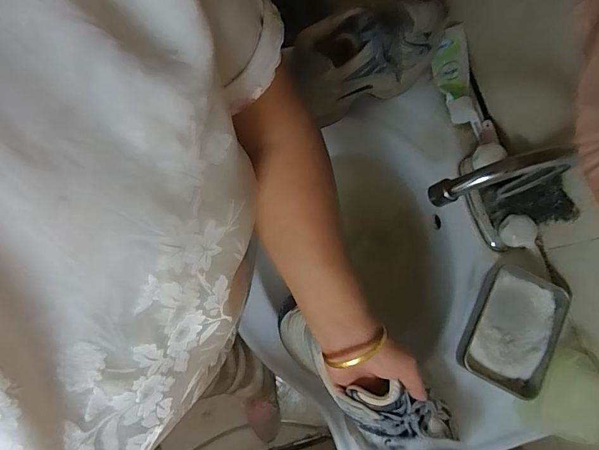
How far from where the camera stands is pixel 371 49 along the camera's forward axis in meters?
0.48

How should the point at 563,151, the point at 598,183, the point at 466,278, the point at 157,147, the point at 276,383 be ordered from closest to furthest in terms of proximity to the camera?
the point at 157,147 → the point at 598,183 → the point at 563,151 → the point at 466,278 → the point at 276,383

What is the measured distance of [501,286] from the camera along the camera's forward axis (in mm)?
536

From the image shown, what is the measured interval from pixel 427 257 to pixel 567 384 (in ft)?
0.72

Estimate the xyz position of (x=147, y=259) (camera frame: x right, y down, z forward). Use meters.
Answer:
(-0.067, 0.015, 0.182)

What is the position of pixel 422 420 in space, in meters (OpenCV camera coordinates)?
(0.130, 0.207, 0.436)

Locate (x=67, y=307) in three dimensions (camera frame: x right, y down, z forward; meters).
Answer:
(-0.094, 0.033, 0.166)

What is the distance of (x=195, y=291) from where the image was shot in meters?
0.22

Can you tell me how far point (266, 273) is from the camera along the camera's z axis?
1.936 feet

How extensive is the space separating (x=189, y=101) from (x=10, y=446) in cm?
14.2

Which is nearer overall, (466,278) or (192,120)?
(192,120)

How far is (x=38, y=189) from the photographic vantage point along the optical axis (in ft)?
0.46

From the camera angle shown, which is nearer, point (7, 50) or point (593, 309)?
point (7, 50)

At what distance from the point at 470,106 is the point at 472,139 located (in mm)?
46

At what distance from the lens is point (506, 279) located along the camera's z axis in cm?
53.7

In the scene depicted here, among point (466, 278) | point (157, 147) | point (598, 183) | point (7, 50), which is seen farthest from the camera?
point (466, 278)

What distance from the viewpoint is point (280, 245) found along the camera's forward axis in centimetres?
34.7

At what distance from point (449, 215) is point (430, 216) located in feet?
0.08

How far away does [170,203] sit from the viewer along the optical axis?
0.18m

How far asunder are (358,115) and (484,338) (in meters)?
0.34

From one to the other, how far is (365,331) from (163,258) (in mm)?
225

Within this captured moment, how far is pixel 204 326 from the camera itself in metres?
0.25
